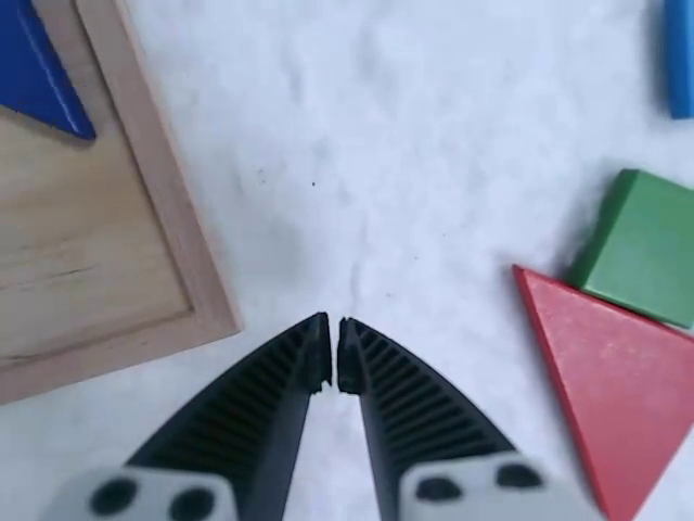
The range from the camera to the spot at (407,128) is 136 millimeters.
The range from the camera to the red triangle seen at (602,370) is 140 millimeters.
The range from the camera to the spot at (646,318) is 137 millimeters.
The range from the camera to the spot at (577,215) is 141 millimeters.
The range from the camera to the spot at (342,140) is 136 millimeters.
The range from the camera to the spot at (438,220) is 141 millimeters.
